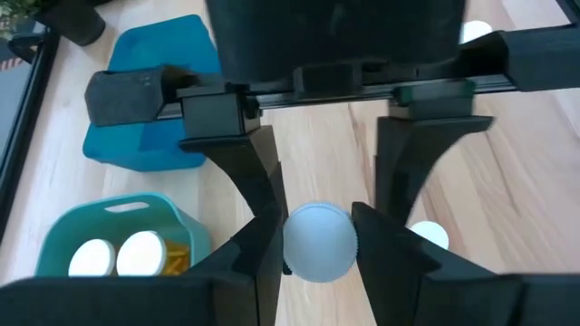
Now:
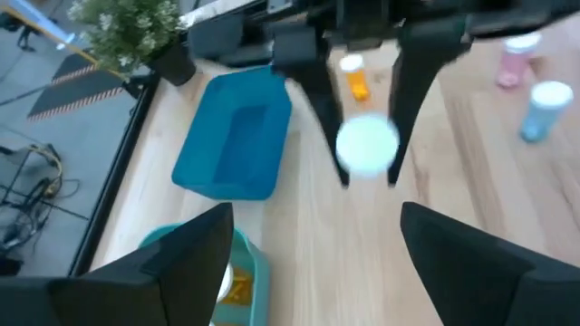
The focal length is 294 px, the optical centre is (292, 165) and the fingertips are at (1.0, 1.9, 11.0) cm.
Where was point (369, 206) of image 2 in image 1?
[308, 151]
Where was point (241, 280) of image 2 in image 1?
[179, 255]
